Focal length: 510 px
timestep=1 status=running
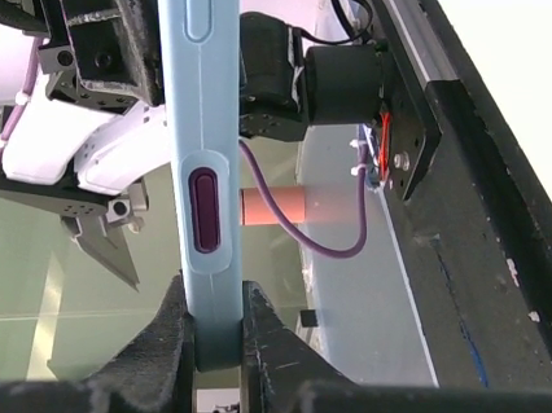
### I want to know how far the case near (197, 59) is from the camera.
3.4 inches

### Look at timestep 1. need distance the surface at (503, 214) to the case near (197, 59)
9.0 inches

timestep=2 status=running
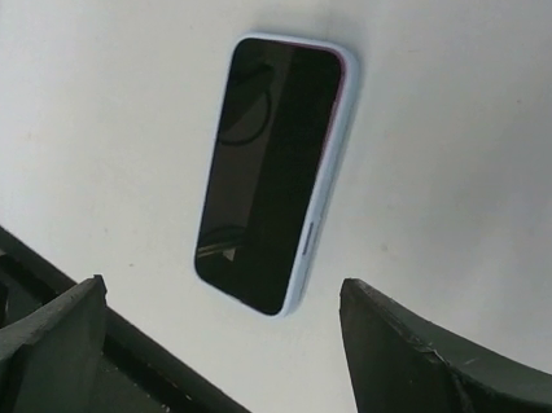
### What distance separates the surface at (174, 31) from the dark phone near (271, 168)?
4.6 inches

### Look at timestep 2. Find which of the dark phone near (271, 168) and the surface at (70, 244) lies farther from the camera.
the surface at (70, 244)

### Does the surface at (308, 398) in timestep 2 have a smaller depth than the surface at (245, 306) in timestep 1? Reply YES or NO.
NO

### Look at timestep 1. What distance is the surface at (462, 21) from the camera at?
12.1 inches

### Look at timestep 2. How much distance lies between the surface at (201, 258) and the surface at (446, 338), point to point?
8.8 inches

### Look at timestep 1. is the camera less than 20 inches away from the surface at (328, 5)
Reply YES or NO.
NO

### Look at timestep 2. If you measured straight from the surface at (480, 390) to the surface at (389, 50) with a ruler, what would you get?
8.0 inches

